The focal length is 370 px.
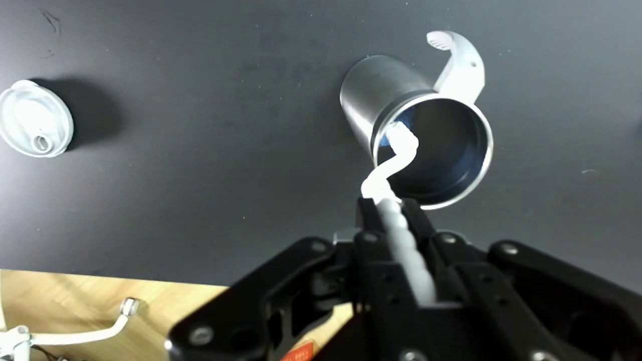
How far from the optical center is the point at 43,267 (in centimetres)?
55.9

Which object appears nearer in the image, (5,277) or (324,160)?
(324,160)

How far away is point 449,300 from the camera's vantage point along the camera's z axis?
4.15 inches

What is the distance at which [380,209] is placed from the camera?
0.16 meters

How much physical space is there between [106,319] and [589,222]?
5.566 feet

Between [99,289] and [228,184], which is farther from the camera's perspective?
[99,289]

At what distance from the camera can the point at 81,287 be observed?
145.9 cm

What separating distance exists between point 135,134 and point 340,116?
0.27 m

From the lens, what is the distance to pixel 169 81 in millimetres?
460

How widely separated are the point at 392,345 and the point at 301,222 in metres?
0.48

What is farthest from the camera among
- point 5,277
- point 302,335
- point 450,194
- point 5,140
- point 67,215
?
point 5,277

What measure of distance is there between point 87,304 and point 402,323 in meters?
1.77

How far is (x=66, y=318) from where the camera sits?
1515 millimetres

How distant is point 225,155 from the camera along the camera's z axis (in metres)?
0.50

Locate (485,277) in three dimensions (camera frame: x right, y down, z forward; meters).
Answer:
(0.044, 0.026, 0.099)

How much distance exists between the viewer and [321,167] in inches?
20.25

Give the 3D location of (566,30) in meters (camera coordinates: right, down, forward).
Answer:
(0.301, -0.187, 0.455)
